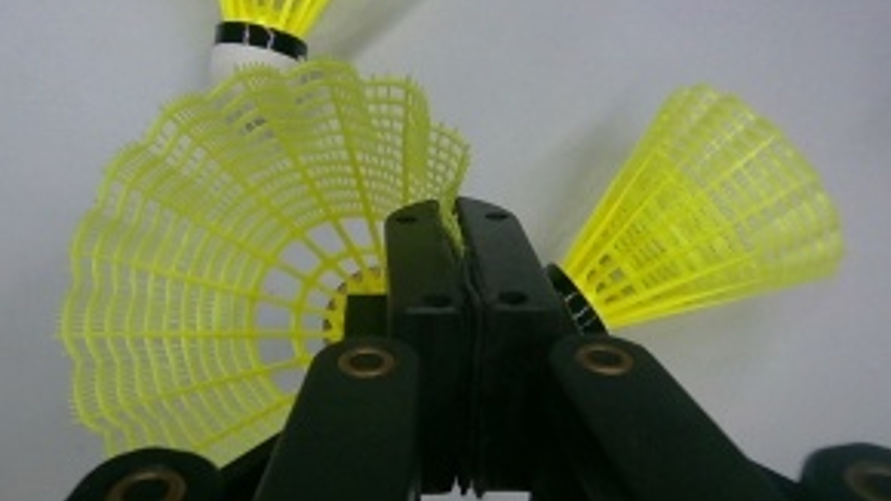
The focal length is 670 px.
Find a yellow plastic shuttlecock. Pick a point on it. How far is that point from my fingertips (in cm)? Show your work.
Where the fingertips would meet: pixel (459, 294), depth ≈ 11.2 cm
Yellow plastic shuttlecock: pixel (708, 228), depth ≈ 16.4 cm
Ahead = object depth - fingertip depth = 16.4 - 11.2 = 5.2 cm
Right of the fingertips ≈ 6.6 cm
Down from the fingertips ≈ -1.5 cm
Total distance = √(ahead² + right² + down²) = √(5.2² + 6.6² + (-1.5)²) = 8.5 cm
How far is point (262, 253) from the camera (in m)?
0.17
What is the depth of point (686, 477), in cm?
6.1
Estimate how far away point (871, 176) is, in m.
0.23
